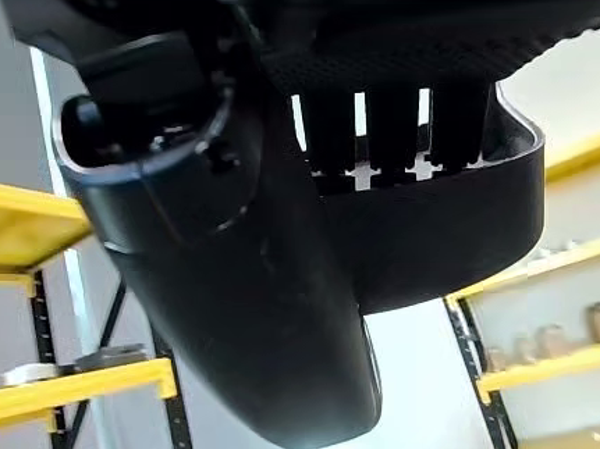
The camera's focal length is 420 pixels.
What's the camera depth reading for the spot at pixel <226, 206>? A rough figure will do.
The spot at pixel <226, 206> sits about 68 mm away.
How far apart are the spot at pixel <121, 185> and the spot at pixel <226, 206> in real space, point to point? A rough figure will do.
Close to 15 mm.
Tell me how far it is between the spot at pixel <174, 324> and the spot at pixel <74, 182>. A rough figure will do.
Approximately 32 mm.
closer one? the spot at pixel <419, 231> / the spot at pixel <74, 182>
That would be the spot at pixel <74, 182>.
